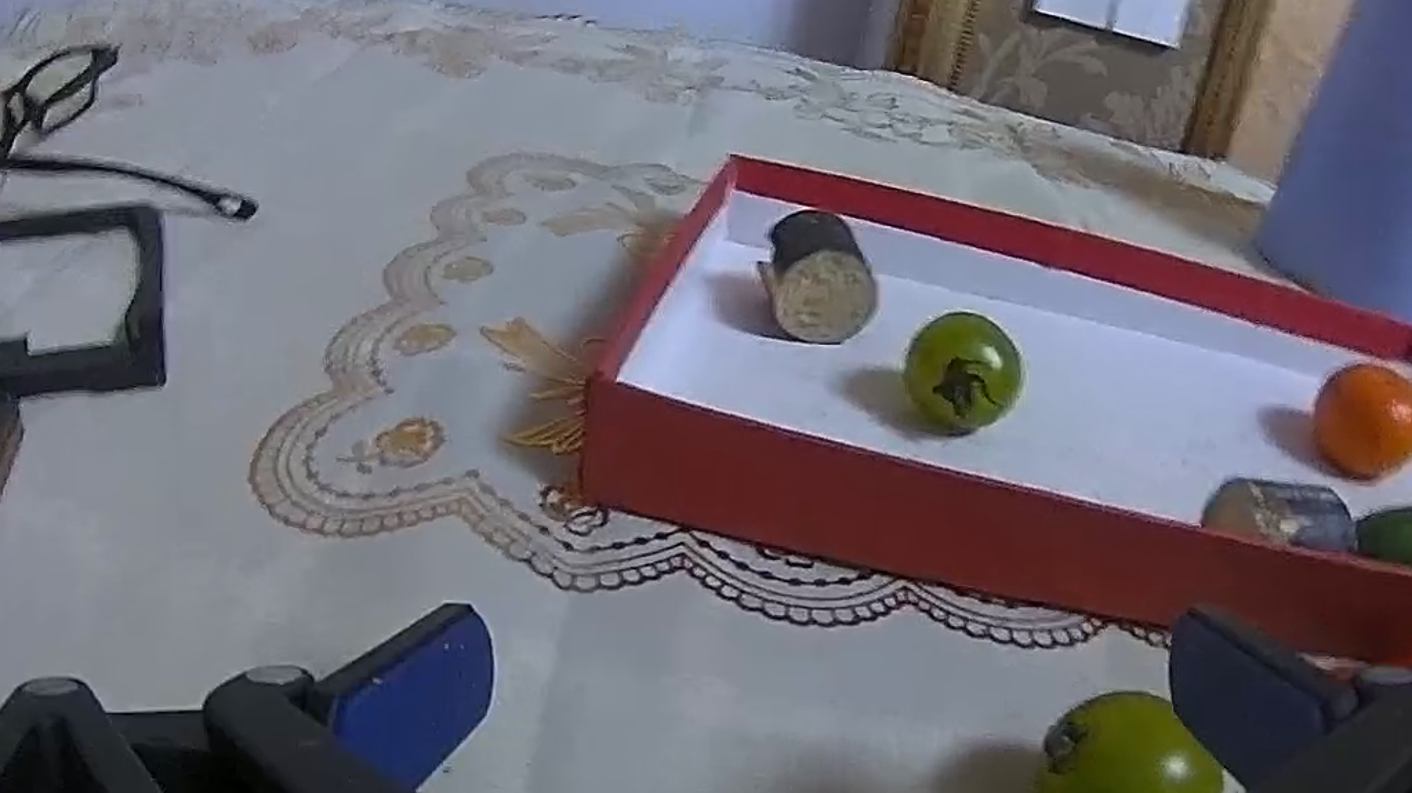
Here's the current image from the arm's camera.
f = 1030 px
> Which side of the blue kettle, left or right in the image, would need padding to protect it from a sideways knock against the green tomato at 966,371?
left
> To start with the rightmost of the two items in the image, which should the arm pick up, the green tomato at 966,371 or the blue kettle?
the blue kettle
> Would the green tomato at 966,371 need a longer hook than the blue kettle to pull it in to the camera?
no
